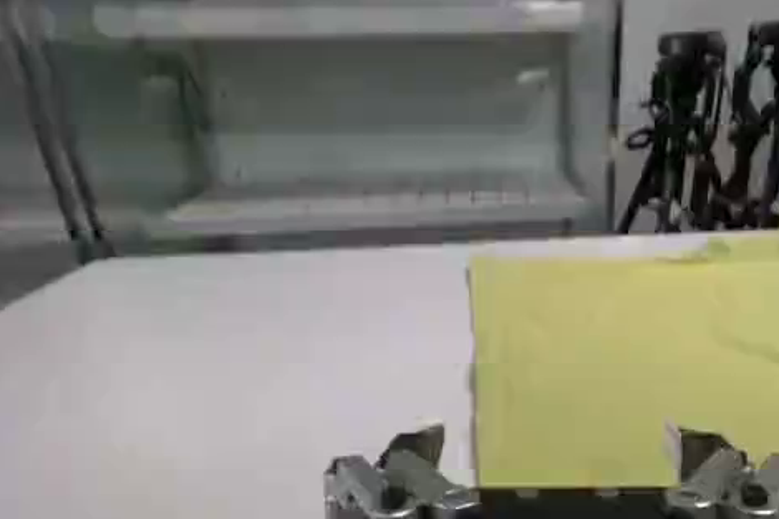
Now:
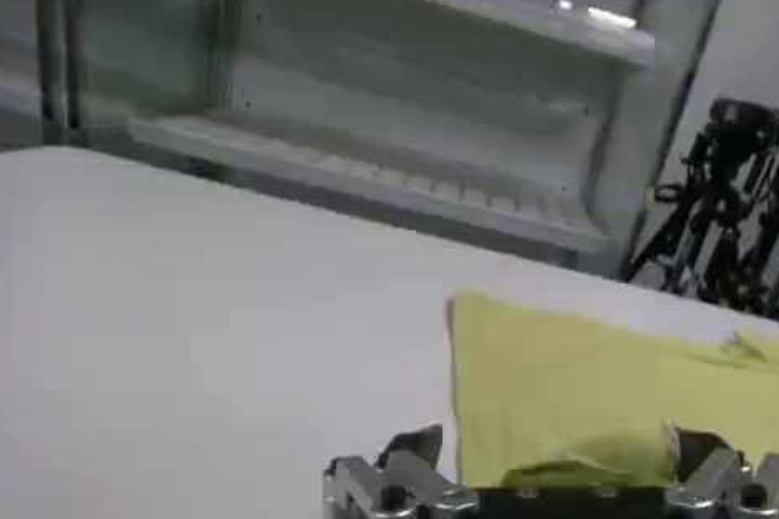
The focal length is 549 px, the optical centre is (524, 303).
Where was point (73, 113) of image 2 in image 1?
[95, 229]
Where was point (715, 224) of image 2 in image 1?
[688, 155]
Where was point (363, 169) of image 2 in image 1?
[354, 203]
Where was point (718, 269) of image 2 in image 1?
[702, 196]
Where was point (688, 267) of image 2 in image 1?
[676, 203]
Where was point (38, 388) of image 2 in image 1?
[153, 436]
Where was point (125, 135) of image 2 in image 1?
[143, 235]
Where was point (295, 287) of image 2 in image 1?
[316, 319]
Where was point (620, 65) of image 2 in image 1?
[563, 37]
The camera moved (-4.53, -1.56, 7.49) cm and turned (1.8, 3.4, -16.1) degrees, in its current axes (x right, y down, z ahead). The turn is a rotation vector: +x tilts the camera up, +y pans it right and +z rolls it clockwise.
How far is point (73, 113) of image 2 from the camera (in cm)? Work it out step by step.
Match in image 1: (95, 229)
Lens distortion: small
Without the rotation = (95, 229) rotated by (-1.8, -3.4, 16.1) degrees = (81, 118)
Parallax in x = 81 - 73 = 8 px, too small to triangulate
Depth: about 86.5 cm
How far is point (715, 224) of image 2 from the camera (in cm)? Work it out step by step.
Match in image 1: (688, 155)
Lens distortion: small
Without the rotation = (688, 155) rotated by (-1.8, -3.4, 16.1) degrees = (684, 221)
Parallax in x = 684 - 715 = -31 px
Pixels from centre = 684 - 524 = 160 px
Depth = (focal length * move right - pixels from centre * move ahead) / parallax = (549 * (-4.53) - 160 * 7.49) / (-31) = (-2486.97 - 1198.4) / (-31) = -3685.37 / (-31) = 118.9 cm
